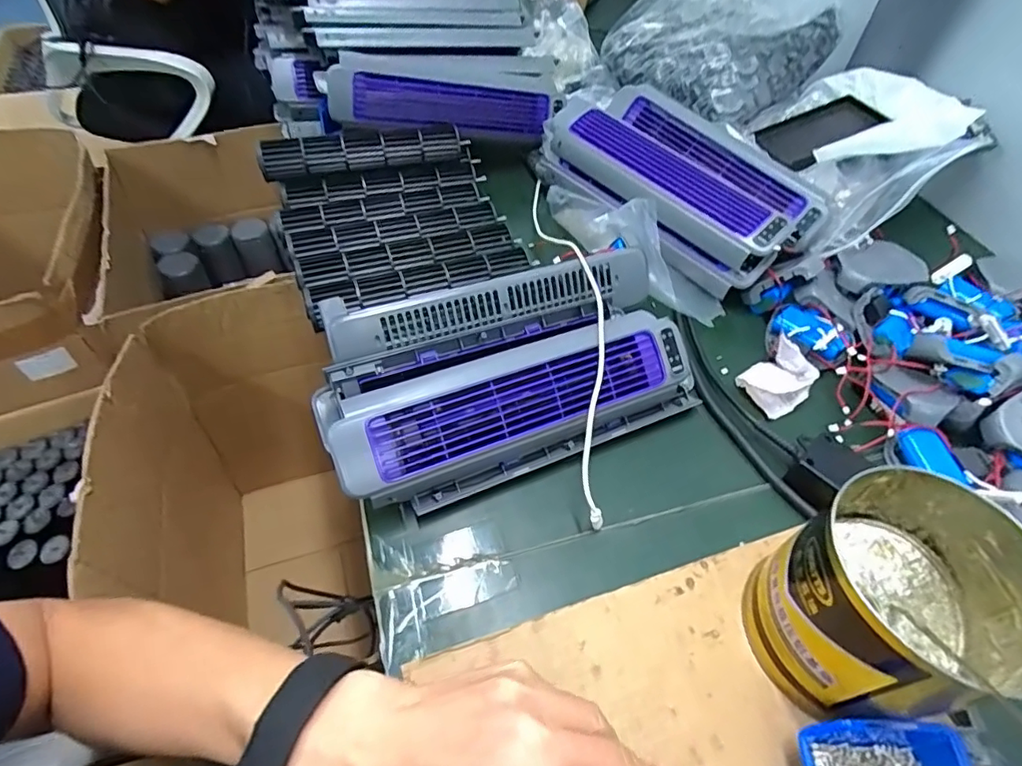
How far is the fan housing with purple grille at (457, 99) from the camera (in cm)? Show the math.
Edges: (327, 90), (555, 112)
Actual span ≈ 27.1 cm
Apparent span = √((555 − 327)² + (112 − 90)²) = 229 px
Focal length ≈ 550 px
Distance from the camera = focal length × actual span / apparent span = 550 × 27.1 / 229 = 65.1 cm
